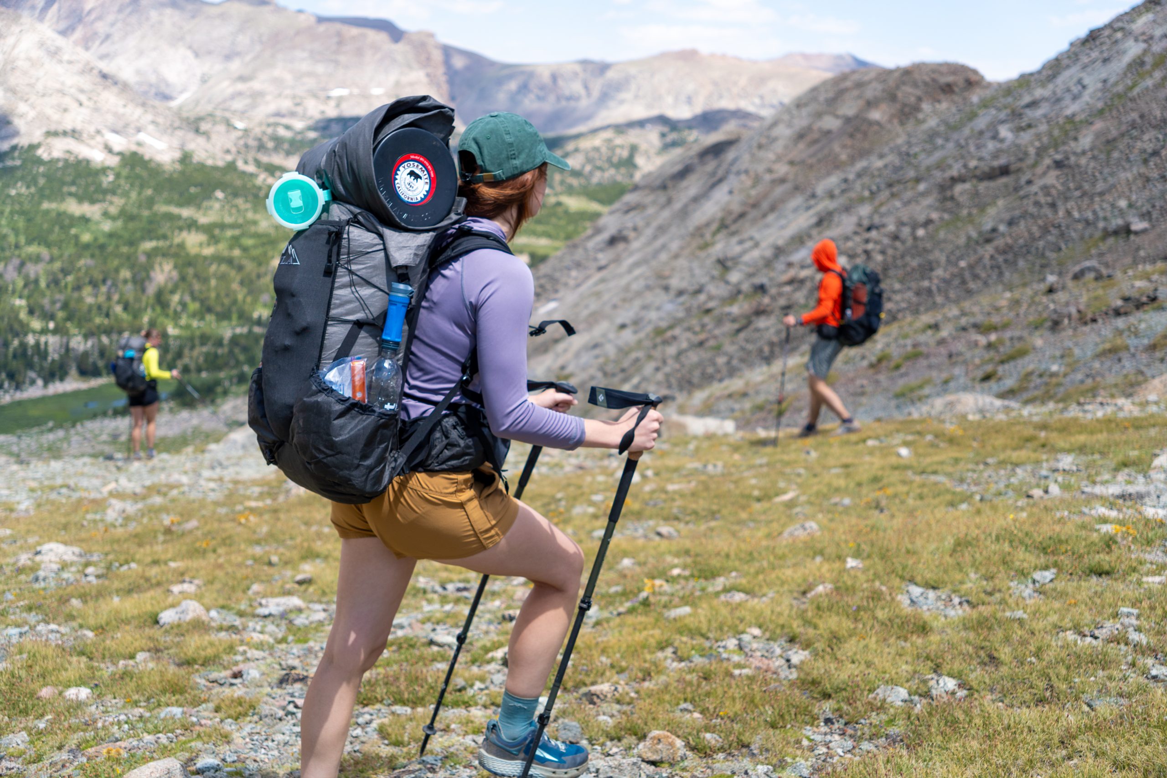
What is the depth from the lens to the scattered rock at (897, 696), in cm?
543.4
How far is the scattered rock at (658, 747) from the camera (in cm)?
507.0
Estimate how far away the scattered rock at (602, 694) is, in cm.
607.0
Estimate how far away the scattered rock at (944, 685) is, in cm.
543.4
